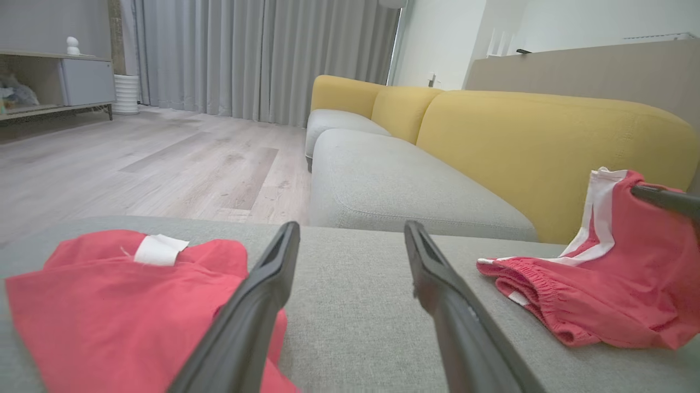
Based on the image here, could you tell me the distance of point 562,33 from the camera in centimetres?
132.2

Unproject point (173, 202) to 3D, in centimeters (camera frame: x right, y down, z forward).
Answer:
(-75.3, -2.6, 112.3)

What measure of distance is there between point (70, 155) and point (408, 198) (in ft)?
6.028

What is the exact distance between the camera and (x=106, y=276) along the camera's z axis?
0.554 feet

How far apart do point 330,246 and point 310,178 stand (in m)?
1.404

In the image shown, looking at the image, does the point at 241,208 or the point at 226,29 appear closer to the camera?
the point at 241,208

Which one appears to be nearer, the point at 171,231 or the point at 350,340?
the point at 350,340

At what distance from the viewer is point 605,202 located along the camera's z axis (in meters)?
0.335

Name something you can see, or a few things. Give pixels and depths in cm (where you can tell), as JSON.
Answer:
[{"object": "low cabinet", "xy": [54, 82]}, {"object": "yellow backrest", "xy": [547, 142], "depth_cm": 74.5}, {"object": "tagged garment", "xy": [109, 311], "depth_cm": 15.7}]

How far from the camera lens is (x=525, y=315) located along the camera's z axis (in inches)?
10.84

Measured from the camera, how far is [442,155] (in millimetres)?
1294

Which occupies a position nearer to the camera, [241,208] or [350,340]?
[350,340]

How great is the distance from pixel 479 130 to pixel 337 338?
3.501ft

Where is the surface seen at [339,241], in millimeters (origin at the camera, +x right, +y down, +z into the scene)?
(-15, 45, 365)

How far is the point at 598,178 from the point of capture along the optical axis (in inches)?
13.50

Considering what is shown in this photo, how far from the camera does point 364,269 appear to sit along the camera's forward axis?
0.309m

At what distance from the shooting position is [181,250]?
0.206 m

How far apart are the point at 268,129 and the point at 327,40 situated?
1287mm
